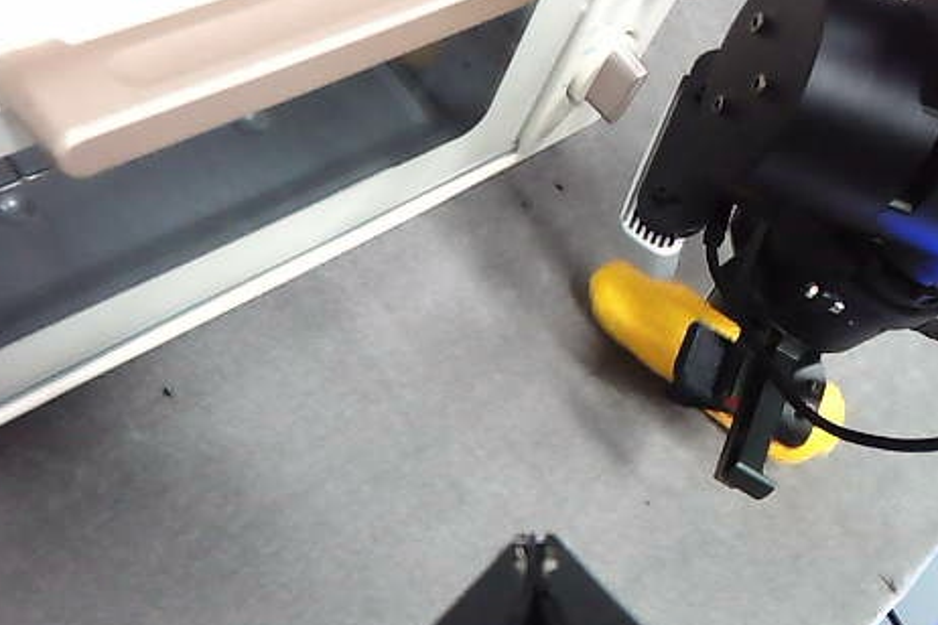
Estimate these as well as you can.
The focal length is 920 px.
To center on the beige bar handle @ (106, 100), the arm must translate left.
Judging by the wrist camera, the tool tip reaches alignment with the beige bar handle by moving up.
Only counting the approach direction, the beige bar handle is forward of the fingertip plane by 8.3 centimetres.
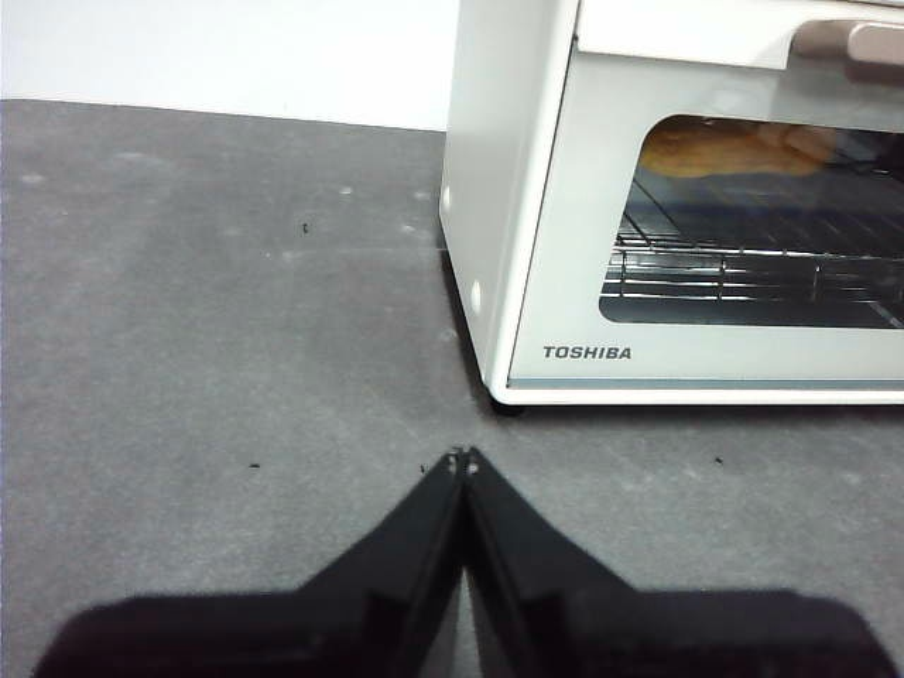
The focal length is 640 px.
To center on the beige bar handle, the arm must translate right.
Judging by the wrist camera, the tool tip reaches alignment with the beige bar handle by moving up.
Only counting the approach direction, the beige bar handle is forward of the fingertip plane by 11.0 centimetres.
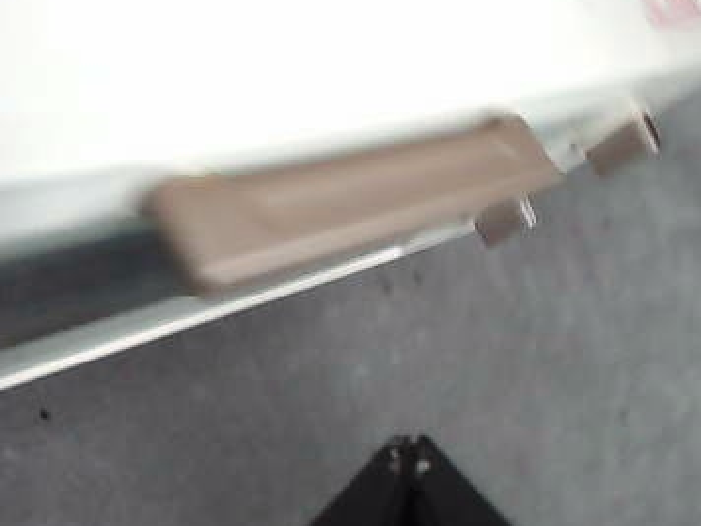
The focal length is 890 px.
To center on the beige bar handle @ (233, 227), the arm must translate left.
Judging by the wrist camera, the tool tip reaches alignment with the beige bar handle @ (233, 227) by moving up.
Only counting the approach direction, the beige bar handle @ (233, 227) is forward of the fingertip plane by 7.9 centimetres.
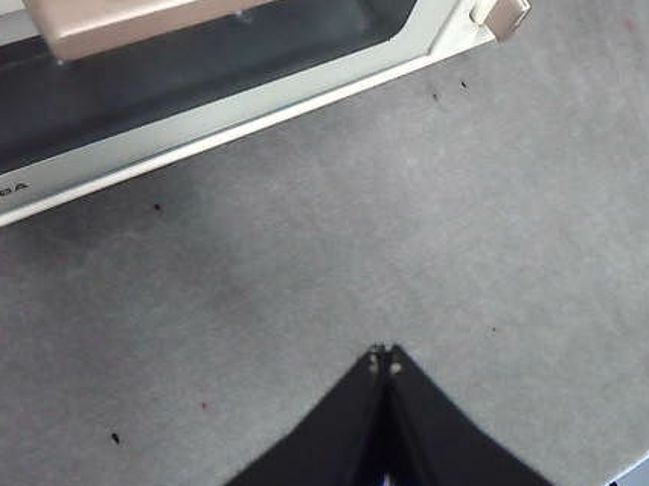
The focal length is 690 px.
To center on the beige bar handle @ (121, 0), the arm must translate left.
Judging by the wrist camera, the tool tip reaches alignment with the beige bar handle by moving up.
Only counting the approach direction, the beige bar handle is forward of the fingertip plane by 10.4 centimetres.
